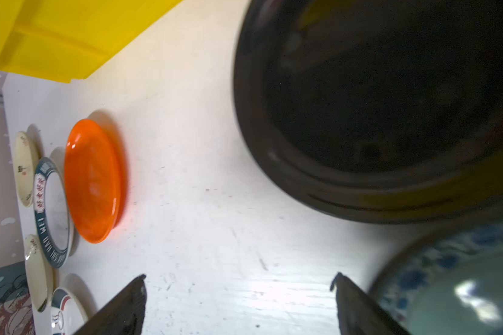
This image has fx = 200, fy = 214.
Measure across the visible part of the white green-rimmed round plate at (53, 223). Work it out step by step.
Physical size ≈ 17.9 cm
Edges: (39, 162), (64, 263)
Size in pixels = sqrt((64 - 39)^2 + (263 - 162)^2) = 104 px
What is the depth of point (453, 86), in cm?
9.0
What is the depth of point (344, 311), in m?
0.087
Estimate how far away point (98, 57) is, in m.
0.242
